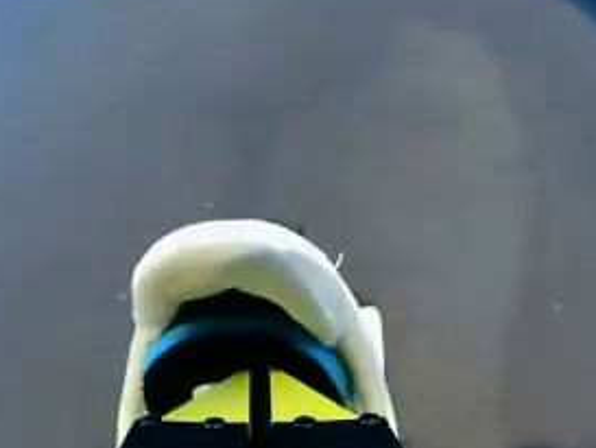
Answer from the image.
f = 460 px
[request] What's the spatial distance between the white heel collar at pixel (234, 261) and pixel (496, 130)? Tell me briefly.
[reply] I get 20.0 centimetres.
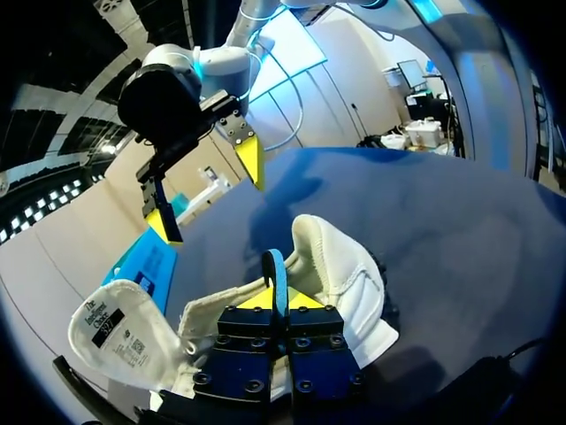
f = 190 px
[request] What's the spatial distance between pixel (183, 147) and pixel (348, 119)? Tell me briefly.
[reply] I get 235.9 centimetres.
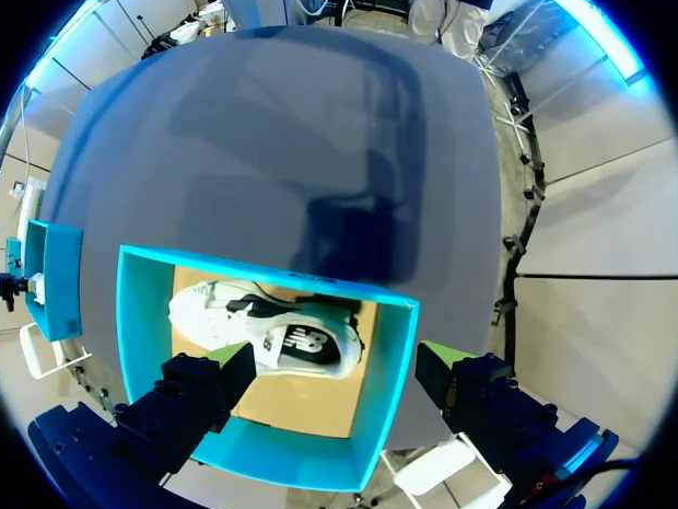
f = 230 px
[request] What's the spatial distance between the white shoe at pixel (261, 330) and pixel (138, 250)? Tell me briefly.
[reply] I get 18.5 centimetres.
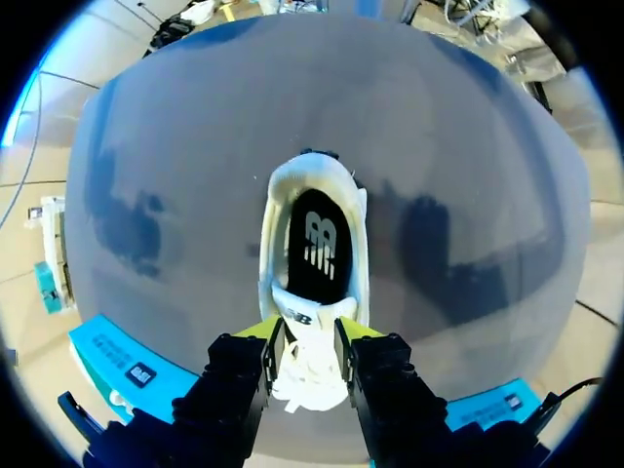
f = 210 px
[request] What's the spatial distance between the shoe at pixel (314, 243) and pixel (224, 295)? Tell me briefly.
[reply] I get 14.7 centimetres.
